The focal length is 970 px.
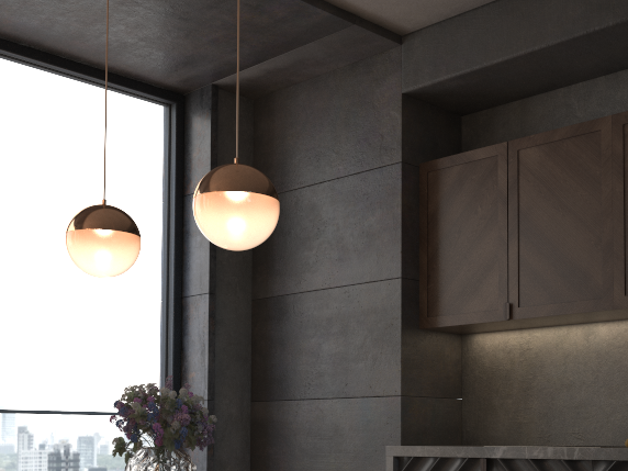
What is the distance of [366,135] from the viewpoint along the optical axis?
5268 mm

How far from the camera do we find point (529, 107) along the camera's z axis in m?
5.10

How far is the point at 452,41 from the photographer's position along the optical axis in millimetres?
4911

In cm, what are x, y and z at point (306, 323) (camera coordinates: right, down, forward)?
(-4, 49, 540)

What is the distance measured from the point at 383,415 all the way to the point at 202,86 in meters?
2.23

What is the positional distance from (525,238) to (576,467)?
1.16 meters

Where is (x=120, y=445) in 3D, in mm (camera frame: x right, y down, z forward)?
(-560, 603, 2793)

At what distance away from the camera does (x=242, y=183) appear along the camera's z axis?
8.78 ft

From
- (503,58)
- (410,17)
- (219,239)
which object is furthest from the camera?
(410,17)

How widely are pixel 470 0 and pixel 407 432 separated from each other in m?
2.10

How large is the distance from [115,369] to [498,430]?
6.98ft

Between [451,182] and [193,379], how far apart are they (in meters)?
1.85

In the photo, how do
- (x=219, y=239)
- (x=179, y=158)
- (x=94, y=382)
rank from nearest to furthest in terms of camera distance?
(x=219, y=239)
(x=94, y=382)
(x=179, y=158)

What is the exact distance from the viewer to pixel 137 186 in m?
5.70

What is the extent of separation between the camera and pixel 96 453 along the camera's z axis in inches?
206

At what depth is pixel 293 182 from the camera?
566 cm

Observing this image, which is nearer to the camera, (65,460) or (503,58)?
(503,58)

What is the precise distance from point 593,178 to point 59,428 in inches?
117

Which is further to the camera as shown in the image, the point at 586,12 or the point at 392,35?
the point at 392,35

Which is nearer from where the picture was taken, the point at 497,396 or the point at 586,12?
the point at 586,12

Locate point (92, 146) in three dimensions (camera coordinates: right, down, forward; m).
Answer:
(-1.20, -0.47, 5.55)

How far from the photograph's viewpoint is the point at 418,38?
5.09m

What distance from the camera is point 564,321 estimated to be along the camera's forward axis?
15.0ft
